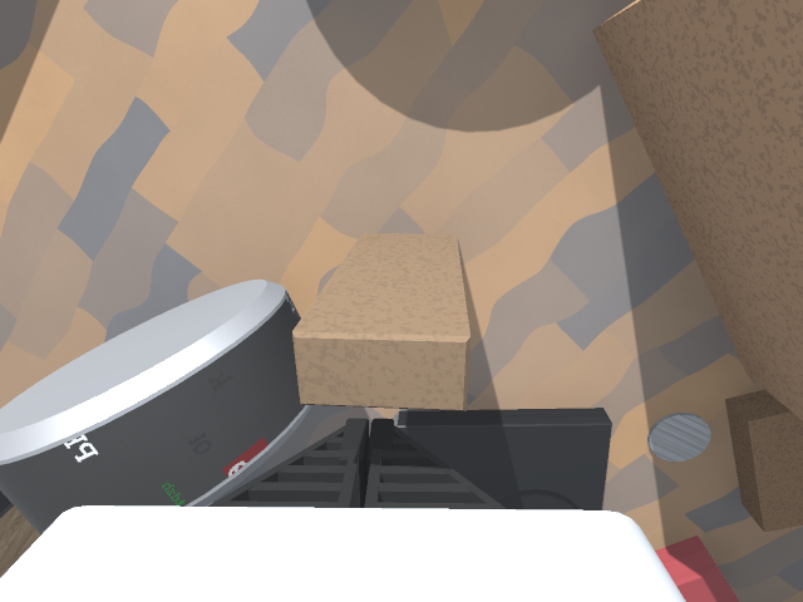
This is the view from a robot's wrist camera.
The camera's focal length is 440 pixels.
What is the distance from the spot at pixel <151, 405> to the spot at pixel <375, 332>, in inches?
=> 2 inches
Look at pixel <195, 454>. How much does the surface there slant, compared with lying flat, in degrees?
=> 40 deg
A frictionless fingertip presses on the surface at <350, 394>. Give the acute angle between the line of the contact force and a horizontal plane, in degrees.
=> 90 deg
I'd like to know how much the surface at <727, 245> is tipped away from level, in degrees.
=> 90 deg
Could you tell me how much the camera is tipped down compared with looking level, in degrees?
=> 67 deg
